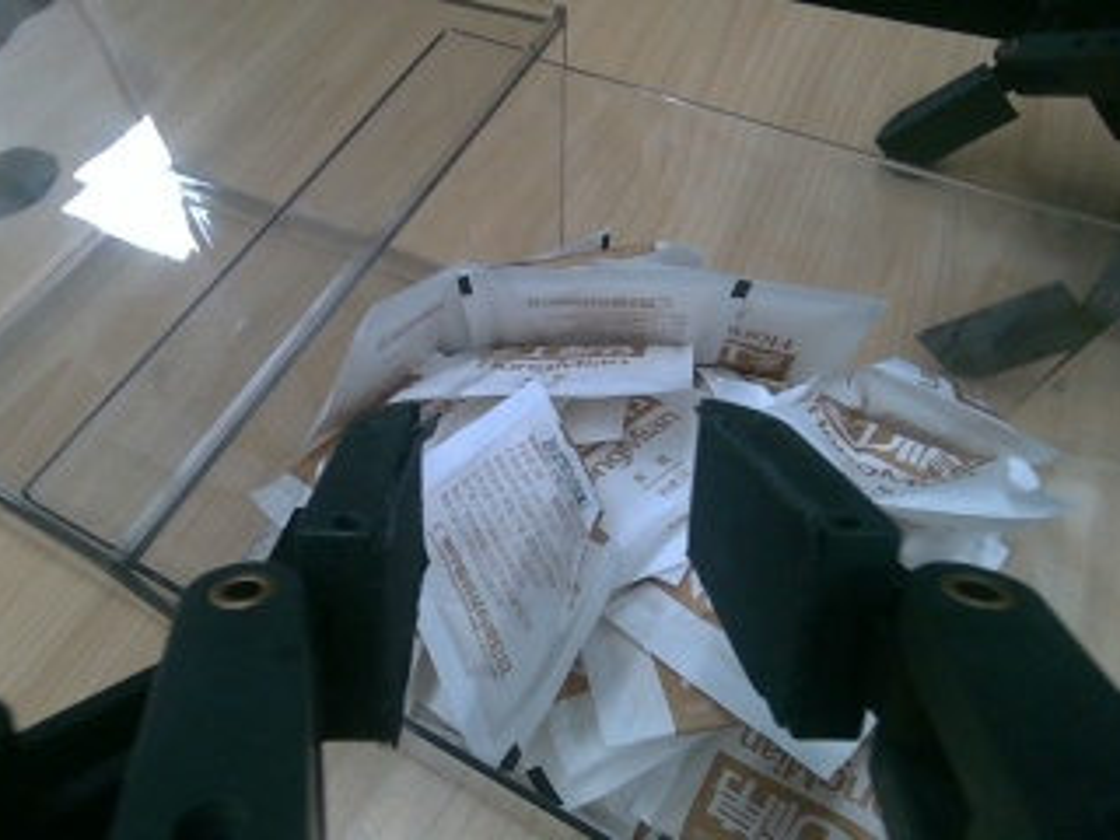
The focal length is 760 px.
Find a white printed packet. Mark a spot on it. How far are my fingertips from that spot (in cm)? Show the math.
Where the fingertips would meet: at (544, 470), depth ~ 11.4 cm
White printed packet: at (621, 369), depth ~ 18.0 cm
Ahead = object depth - fingertip depth = 18.0 - 11.4 = 6.6 cm
Right of the fingertips ~ 2.4 cm
Down from the fingertips ~ -2.0 cm
Distance = sqrt(ahead**2 + right**2 + down**2) = sqrt(6.6**2 + 2.4**2 + (-2.0)**2) = 7.3 cm
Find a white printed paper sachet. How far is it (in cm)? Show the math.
Location: (519, 582)
Edge pixels: (518, 393), (518, 743)
Apparent size = 743 - 393 = 350 px
Actual size ~ 7.2 cm
Distance = focal length * actual size / apparent size = 760 * 7.2 / 350 = 15.6 cm
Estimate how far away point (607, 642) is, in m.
0.15
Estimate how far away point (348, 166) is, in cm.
16.3
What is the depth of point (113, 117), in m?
0.32
